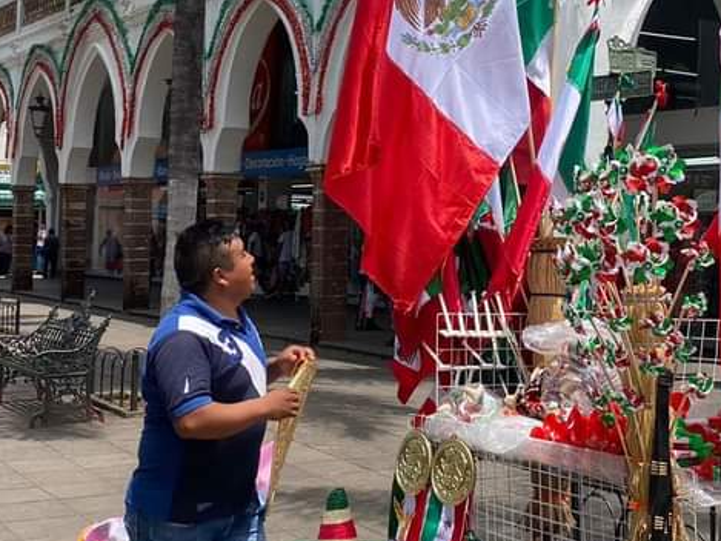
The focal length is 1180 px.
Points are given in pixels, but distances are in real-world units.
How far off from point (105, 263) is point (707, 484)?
29.6 m

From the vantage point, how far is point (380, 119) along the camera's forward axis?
5.18 m

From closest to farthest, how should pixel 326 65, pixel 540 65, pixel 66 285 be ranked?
pixel 540 65
pixel 326 65
pixel 66 285

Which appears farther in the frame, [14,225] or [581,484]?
[14,225]

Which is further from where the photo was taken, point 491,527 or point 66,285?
point 66,285

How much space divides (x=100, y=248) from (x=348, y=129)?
98.6 feet

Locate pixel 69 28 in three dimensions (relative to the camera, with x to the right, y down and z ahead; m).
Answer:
(-5.80, -4.85, 23.55)

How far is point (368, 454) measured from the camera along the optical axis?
9.39 m

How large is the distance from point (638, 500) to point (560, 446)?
497 millimetres

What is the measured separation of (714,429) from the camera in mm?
4530

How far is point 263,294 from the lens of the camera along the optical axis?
2547cm

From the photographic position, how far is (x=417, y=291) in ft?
16.5

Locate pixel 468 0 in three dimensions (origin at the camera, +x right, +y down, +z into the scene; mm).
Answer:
(478, -1198, 5144)

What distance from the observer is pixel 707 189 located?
13961mm

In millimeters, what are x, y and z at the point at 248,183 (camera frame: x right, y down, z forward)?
(-2660, -2083, 28114)

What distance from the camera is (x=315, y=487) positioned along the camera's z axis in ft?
26.9

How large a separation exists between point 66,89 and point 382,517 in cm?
1791

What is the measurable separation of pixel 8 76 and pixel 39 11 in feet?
8.88

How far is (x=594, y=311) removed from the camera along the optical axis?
4.39m

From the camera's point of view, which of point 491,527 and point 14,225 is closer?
point 491,527

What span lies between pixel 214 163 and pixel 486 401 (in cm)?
1311

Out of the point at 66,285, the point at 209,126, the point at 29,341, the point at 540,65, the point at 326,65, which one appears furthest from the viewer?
the point at 66,285

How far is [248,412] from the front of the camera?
363 cm
